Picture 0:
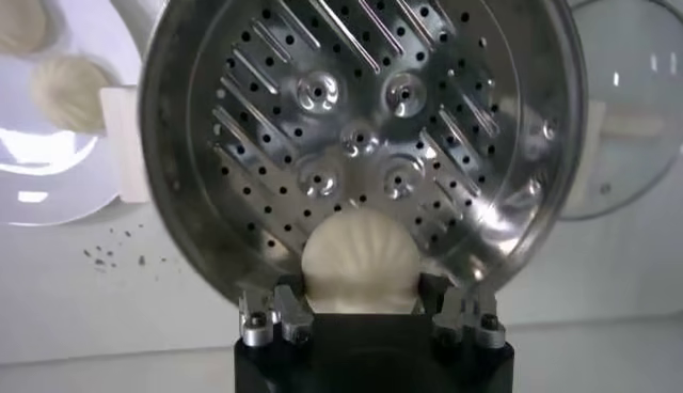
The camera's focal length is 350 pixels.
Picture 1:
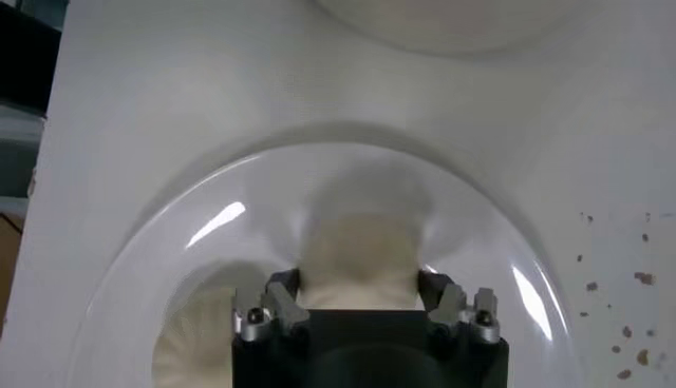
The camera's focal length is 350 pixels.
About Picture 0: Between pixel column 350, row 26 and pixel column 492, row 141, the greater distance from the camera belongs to pixel column 492, row 141.
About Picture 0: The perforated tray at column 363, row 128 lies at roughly 11.6 inches from the camera.
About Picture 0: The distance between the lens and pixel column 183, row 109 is 10.4 inches.
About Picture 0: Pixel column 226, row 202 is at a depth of 12.0 inches.
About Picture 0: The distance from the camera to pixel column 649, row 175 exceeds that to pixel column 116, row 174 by 10.1 inches.
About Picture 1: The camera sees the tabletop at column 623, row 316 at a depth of 10.0 inches.
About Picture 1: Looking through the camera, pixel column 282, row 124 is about 10.0 inches away.
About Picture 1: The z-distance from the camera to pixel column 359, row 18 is 10.4 inches.
